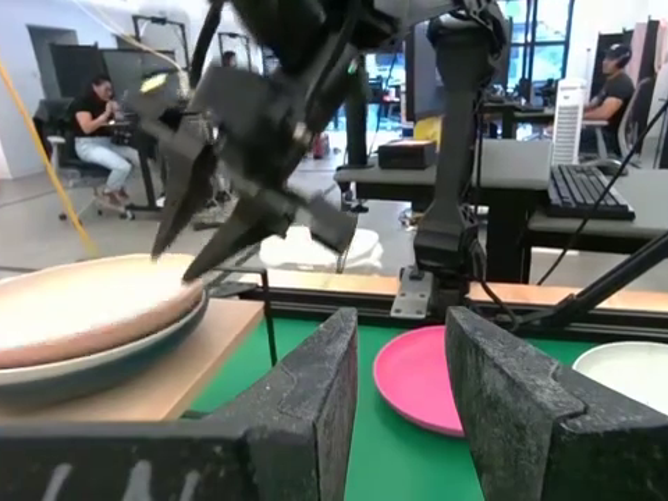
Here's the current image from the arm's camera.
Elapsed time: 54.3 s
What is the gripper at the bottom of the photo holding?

Nothing; its jaws are open.

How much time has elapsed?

The elapsed time is 54.3 seconds.

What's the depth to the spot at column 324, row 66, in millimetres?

303

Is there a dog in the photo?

No, there isn't.

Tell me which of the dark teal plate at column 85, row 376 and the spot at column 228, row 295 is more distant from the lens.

spot at column 228, row 295

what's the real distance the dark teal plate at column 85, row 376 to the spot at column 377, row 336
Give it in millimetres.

411

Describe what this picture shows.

A robot workspace with a green surface, several plates and a second robot arm, with people sitting at desks in the room behind.

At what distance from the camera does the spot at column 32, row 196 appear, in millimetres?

4815

